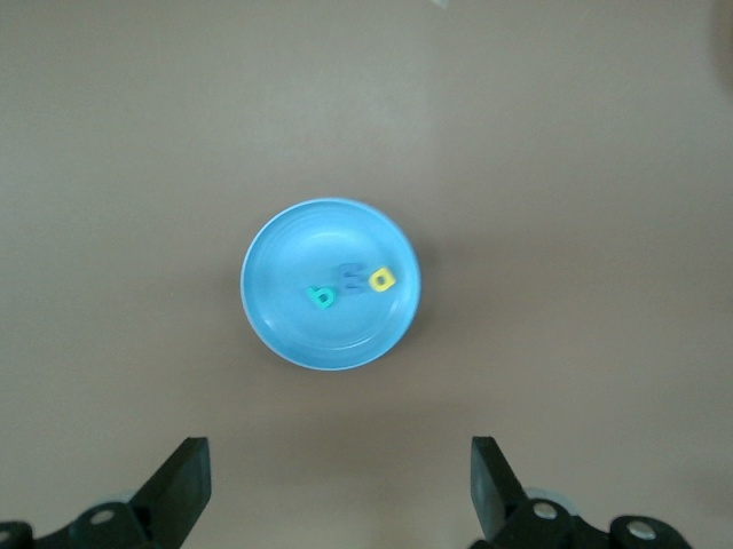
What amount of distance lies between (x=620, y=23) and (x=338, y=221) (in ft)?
1.218

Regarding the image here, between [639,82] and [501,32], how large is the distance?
0.547 feet

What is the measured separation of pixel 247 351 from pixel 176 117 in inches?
10.79

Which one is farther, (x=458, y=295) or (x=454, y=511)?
(x=454, y=511)

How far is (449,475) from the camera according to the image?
1.917 ft

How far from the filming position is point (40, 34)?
44.6 cm

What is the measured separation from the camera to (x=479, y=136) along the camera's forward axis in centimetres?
49.2

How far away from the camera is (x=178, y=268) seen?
0.506 metres

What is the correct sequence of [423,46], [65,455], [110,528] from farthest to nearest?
[65,455], [423,46], [110,528]

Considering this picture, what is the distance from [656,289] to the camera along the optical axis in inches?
21.39

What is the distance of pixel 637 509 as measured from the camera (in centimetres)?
61.2

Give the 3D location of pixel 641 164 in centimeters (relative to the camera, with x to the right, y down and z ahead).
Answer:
(31.4, -13.3, 50.8)

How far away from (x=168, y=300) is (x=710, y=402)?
701 millimetres

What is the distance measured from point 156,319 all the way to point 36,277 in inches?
5.48

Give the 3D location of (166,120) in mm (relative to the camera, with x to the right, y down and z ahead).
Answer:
(-217, -170, 470)

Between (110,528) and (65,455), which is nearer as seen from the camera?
(110,528)

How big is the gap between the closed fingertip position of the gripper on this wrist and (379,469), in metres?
0.453

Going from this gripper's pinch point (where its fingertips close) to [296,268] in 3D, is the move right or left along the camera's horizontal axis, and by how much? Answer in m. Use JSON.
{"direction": "left", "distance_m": 0.074}

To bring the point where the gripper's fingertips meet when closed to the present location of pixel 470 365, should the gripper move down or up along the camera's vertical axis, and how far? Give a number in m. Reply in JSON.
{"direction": "down", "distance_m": 0.045}

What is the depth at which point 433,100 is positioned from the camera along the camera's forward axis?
0.481 meters

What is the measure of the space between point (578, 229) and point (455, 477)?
0.355m

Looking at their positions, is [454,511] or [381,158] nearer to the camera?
[381,158]

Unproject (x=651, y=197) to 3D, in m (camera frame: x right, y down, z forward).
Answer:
(0.330, -0.097, 0.517)

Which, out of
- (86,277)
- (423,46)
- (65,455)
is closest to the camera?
(423,46)

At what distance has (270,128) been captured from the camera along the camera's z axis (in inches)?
18.82

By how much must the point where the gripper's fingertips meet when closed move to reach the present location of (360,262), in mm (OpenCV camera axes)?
(-1, -82, 346)

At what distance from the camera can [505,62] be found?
0.476 metres
